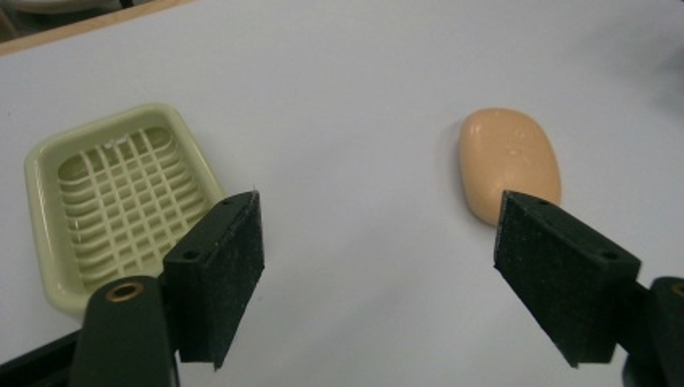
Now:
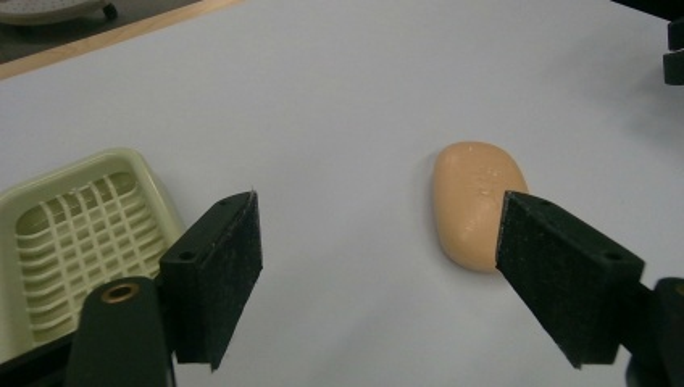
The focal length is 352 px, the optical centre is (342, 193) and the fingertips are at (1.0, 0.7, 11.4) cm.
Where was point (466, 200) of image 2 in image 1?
[493, 159]
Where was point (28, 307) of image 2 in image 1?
[73, 243]
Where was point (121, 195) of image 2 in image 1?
[156, 149]
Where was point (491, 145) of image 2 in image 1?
[517, 112]
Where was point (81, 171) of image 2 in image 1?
[118, 124]
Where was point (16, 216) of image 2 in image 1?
[58, 164]
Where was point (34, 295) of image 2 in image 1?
[78, 233]
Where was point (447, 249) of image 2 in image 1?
[474, 207]
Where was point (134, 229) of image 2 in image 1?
[170, 180]
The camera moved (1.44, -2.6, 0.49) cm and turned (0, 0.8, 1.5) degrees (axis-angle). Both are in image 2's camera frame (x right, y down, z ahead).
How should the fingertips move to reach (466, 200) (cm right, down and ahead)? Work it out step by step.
Match in image 1: (493, 159)
Lens distortion: small
With the camera's turn undone = (493, 159) rotated by (0, -0.8, -1.5) degrees = (486, 155)
Parallax in y = 155 - 200 = -45 px
Pixels from centre = 155 - 193 = -38 px
Depth = (focal length * move down - pixels from centre * move ahead) / parallax = (352 * (-2.6) - (-38) * 0.49) / (-45) = (-915.2 - (-18.62)) / (-45) = -896.58 / (-45) = 19.9 cm
Right of the camera = (x - centre x) * depth / focal length = (466 - 342) * 19.9 / 352 = 7.0 cm
Down from the camera = (y - centre y) * depth / focal length = (200 - 193) * 19.9 / 352 = 0.4 cm
Offset = (right, down, depth) - fingertips = (7.0, 0.4, 19.9) - (1.0, 0.7, 11.4) = (6.0, -0.3, 8.5) cm
Between the fingers? no
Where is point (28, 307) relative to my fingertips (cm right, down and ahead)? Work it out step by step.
Match in image 1: (73, 243)
Lens distortion: small
With the camera's turn undone = (73, 243) rotated by (0, -0.8, -1.5) degrees = (67, 251)
Parallax in y = 251 - 307 = -56 px
Pixels from centre = 251 - 193 = 58 px
Depth = (focal length * move down - pixels from centre * move ahead) / parallax = (352 * (-2.6) - 58 * 0.49) / (-56) = (-915.2 - 28.42) / (-56) = -943.62 / (-56) = 16.9 cm
Right of the camera ≈ -15.3 cm
Down from the camera ≈ 5.5 cm
Offset = (right, down, depth) - fingertips = (-15.3, 5.5, 16.9) - (1.0, 0.7, 11.4) = (-16.3, 4.8, 5.5) cm
Between the fingers? no
